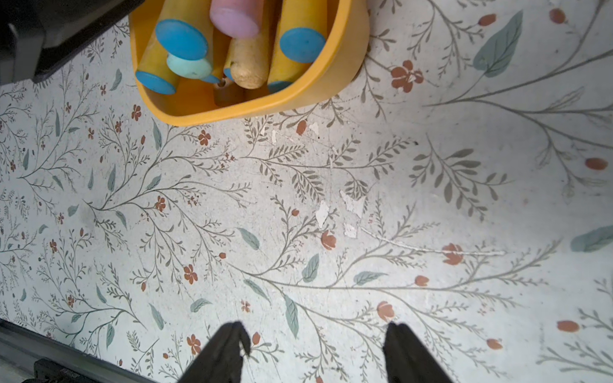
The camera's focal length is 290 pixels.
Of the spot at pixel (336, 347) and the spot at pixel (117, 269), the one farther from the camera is the spot at pixel (117, 269).
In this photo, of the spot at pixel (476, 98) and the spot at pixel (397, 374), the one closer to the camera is the spot at pixel (397, 374).
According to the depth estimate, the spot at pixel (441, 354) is 7.3 inches from the camera.
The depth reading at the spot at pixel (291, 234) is 9.2 inches.
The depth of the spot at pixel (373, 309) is 8.0 inches.
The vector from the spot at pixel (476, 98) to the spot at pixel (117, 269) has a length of 15.7 inches.
